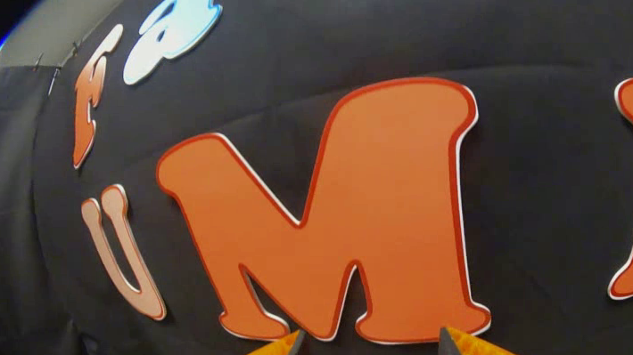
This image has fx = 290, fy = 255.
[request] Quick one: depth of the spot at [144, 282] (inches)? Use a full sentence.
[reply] The spot at [144, 282] lies at roughly 15.0 inches from the camera.
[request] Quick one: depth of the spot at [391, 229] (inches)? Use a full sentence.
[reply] The spot at [391, 229] lies at roughly 8.3 inches from the camera.
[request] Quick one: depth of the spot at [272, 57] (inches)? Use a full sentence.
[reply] The spot at [272, 57] lies at roughly 9.8 inches from the camera.
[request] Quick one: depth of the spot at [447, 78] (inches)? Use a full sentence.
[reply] The spot at [447, 78] lies at roughly 7.6 inches from the camera.
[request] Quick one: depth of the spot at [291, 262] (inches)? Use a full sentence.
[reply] The spot at [291, 262] lies at roughly 9.8 inches from the camera.
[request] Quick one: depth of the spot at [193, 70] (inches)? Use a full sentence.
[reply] The spot at [193, 70] lies at roughly 11.4 inches from the camera.
